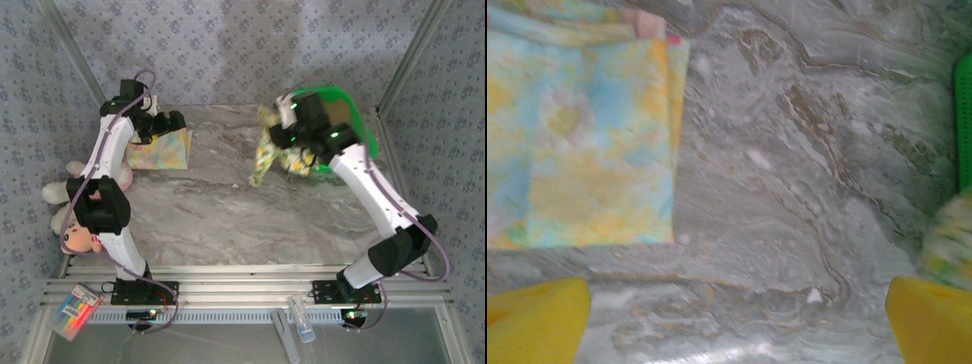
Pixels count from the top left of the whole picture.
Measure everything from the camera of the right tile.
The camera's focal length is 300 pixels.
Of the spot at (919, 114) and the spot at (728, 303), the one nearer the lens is the spot at (728, 303).
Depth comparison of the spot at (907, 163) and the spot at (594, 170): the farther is the spot at (907, 163).
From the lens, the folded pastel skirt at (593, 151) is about 0.226 m away.
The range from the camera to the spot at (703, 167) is 0.296 m.
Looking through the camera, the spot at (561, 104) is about 0.219 m away.
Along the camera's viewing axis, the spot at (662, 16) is 0.277 m out.
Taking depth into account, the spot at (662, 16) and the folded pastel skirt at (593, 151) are 0.147 m apart.
